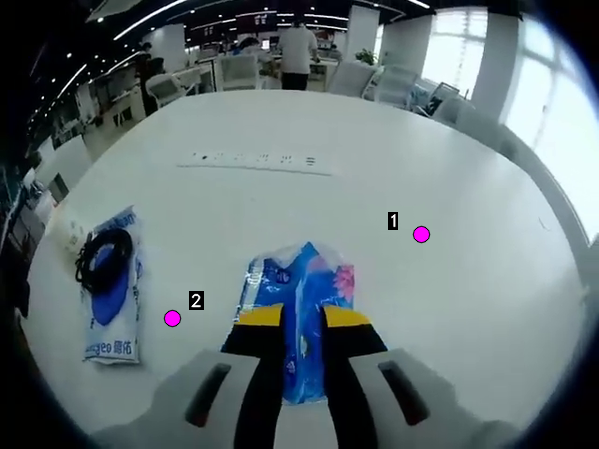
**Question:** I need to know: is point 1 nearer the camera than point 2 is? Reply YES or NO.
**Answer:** NO

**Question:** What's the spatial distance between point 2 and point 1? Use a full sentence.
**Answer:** A string stretched from point 2 to point 1 would measure 323 mm.

